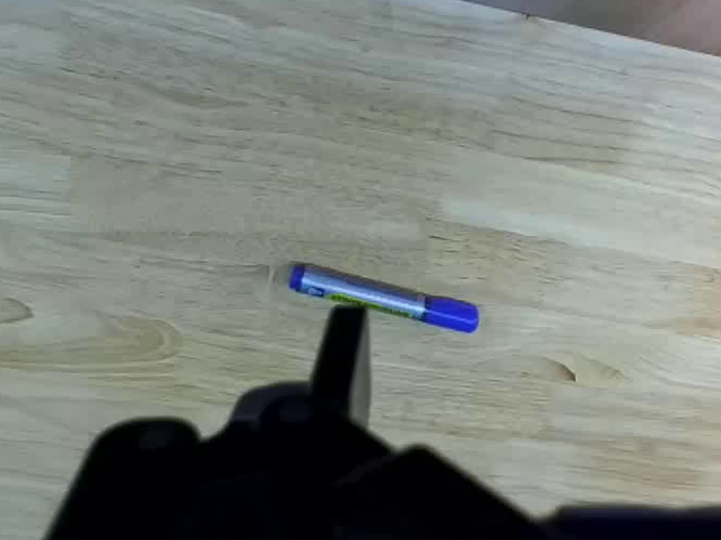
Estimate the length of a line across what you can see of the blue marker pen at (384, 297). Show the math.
Actual span ≈ 12.8 cm
Edge pixels: (289, 275), (477, 320)
Span in pixels = √((477 - 289)² + (320 - 275)²) = 193 px
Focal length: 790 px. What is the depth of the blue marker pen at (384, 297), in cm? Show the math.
Distance from the camera = focal length × actual span / span in pixels = 790 × 12.8 / 193 = 52.4 cm
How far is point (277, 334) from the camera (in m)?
0.541
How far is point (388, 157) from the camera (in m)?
0.506
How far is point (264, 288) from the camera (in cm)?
52.9
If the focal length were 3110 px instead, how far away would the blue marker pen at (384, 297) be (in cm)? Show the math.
Distance from the camera = focal length × actual span / span in pixels = 3110 × 12.8 / 193 = 206.3 cm
